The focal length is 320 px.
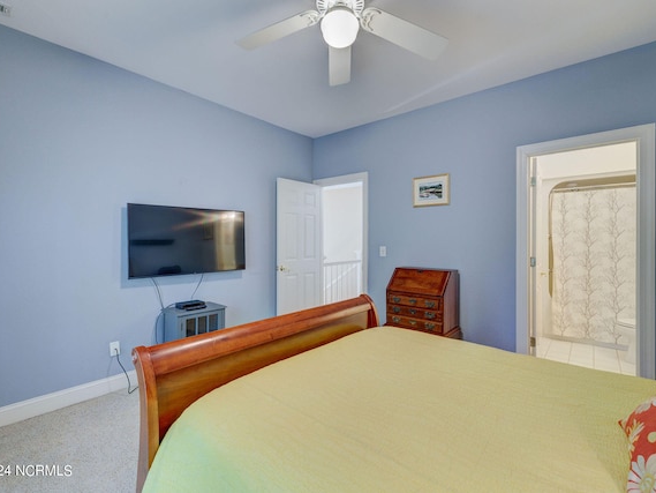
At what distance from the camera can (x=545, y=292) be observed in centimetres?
390

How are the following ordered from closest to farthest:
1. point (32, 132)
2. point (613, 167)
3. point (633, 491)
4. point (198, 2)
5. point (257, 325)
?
point (633, 491), point (257, 325), point (198, 2), point (32, 132), point (613, 167)

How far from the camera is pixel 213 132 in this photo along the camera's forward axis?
3337 mm

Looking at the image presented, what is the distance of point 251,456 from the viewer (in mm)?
844

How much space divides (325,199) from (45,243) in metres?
4.86

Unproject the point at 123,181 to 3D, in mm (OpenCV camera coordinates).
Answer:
(-1708, -542, 2723)

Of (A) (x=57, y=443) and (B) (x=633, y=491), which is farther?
(A) (x=57, y=443)

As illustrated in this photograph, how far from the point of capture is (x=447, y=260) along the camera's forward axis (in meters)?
3.20

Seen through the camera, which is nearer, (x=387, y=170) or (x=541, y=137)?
(x=541, y=137)

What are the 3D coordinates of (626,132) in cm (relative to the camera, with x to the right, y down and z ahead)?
(222, -85, 229)

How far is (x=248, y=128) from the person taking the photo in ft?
12.0

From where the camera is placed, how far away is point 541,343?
373cm

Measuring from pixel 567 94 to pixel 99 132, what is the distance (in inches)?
150

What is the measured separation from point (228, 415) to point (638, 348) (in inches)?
114

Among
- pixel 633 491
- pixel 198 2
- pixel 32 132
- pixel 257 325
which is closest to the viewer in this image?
pixel 633 491

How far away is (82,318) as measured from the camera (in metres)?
2.52

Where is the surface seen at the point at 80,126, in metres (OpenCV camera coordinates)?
(-1.90, -0.92, 2.50)

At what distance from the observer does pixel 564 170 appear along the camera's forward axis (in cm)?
371

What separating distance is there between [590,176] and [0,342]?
564 cm

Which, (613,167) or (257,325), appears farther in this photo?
(613,167)

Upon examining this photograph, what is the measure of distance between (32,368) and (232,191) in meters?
2.16

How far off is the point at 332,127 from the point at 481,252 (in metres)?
2.32

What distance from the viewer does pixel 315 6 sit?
1927mm
